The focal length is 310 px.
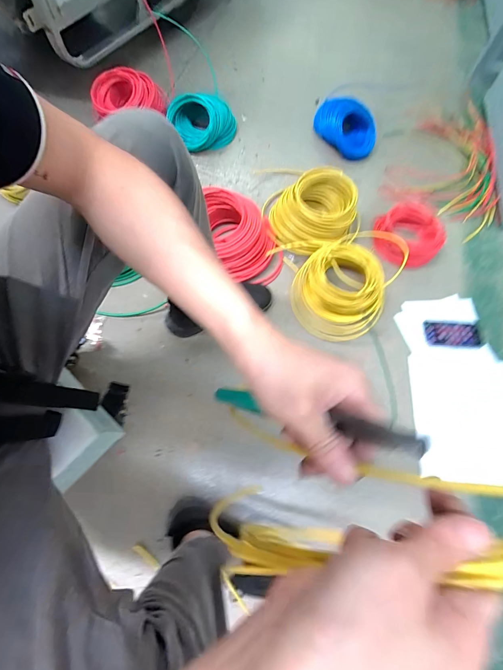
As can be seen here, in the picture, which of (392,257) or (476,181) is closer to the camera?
(392,257)

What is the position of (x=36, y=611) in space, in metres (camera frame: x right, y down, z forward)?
(-0.160, 0.205, 0.250)

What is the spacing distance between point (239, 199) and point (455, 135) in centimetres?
92.7

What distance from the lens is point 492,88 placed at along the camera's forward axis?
1.184m

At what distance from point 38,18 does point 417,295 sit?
1.263 meters

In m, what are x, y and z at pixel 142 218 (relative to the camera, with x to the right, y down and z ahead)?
(-0.090, -0.098, 0.253)

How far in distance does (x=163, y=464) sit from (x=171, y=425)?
0.263 feet

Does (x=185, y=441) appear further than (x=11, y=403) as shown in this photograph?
Yes

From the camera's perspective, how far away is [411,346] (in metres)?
0.812

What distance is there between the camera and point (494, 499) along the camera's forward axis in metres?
0.708

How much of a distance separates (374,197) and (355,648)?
112.9 cm

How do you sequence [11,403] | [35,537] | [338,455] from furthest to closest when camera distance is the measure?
[11,403] → [35,537] → [338,455]

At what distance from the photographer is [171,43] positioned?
1.018 m

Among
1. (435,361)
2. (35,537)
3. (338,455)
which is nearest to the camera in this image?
(338,455)

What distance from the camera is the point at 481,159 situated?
1034mm

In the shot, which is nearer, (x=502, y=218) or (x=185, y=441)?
(x=185, y=441)

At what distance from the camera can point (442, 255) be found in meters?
0.907

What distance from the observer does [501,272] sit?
86.5 centimetres

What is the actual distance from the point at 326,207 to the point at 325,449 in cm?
86.0

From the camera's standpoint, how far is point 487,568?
0.169 metres

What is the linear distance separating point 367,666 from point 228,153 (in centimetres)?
115.0

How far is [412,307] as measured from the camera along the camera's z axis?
2.802ft

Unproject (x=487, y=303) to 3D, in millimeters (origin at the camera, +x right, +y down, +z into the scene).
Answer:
(690, -94, 855)
